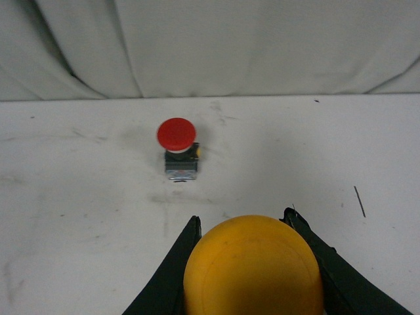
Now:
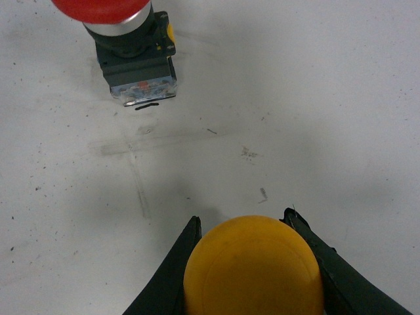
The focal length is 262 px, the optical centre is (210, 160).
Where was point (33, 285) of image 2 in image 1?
[101, 257]
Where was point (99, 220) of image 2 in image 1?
[142, 233]
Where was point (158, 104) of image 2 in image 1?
[185, 181]
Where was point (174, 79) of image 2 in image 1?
[196, 171]
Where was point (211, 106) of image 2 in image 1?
[212, 188]
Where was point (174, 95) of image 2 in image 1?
[195, 178]
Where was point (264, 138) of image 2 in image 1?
[236, 210]
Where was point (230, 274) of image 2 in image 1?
moved
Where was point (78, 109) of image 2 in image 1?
[146, 176]
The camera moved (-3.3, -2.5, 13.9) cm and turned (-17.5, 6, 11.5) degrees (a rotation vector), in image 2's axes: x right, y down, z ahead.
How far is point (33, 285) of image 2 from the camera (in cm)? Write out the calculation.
Same point in image 1: (101, 257)
Lens distortion: small
With the camera's turn undone = (101, 257) rotated by (17.5, -6, -11.5) degrees = (90, 197)
Disparity in y = 197 - 285 = -88 px
Pixels from centre = 197 - 160 = 37 px
Depth = (focal length × move down - pixels from centre × move ahead) / disparity = (262 × (-2.5) - 37 × 13.9) / (-88) = (-655 - 514.3) / (-88) = -1169.3 / (-88) = 13.3 cm
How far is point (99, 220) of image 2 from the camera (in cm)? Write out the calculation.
Same point in image 1: (142, 233)
Lens distortion: small
With the camera's turn undone = (142, 233) rotated by (17.5, -6, -11.5) degrees = (124, 167)
Disparity in y = 167 - 220 = -53 px
Pixels from centre = 167 - 160 = 7 px
Depth = (focal length × move down - pixels from centre × move ahead) / disparity = (262 × (-2.5) - 7 × 13.9) / (-53) = (-655 - 97.3) / (-53) = -752.3 / (-53) = 14.2 cm
